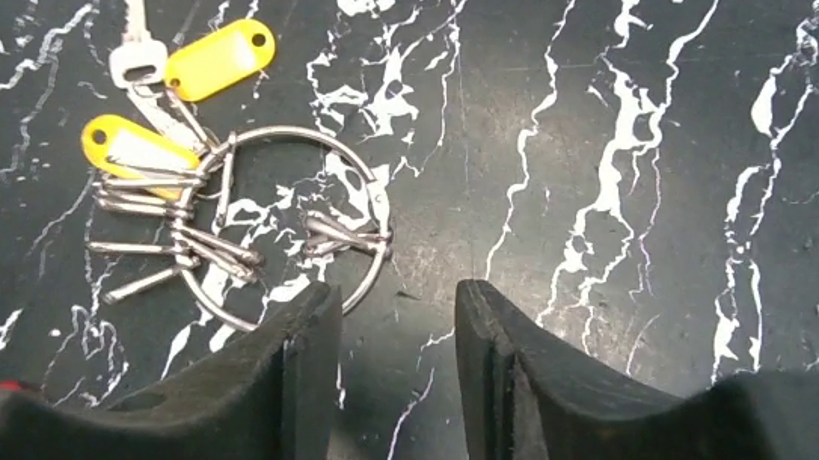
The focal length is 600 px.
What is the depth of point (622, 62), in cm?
25.5
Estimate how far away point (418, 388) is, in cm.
22.4
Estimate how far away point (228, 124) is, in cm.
24.7
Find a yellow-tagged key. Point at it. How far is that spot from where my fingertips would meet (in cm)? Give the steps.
Where the fingertips would meet: at (378, 282), depth: about 14.9 cm
Yellow-tagged key: at (234, 52), depth: about 25.0 cm
Ahead = object depth - fingertip depth = 25.0 - 14.9 = 10.1 cm
Right of the fingertips: about -6.7 cm
Down from the fingertips: about -8.6 cm
Distance = sqrt(ahead^2 + right^2 + down^2) = sqrt(10.1^2 + (-6.7)^2 + (-8.6)^2) = 14.9 cm
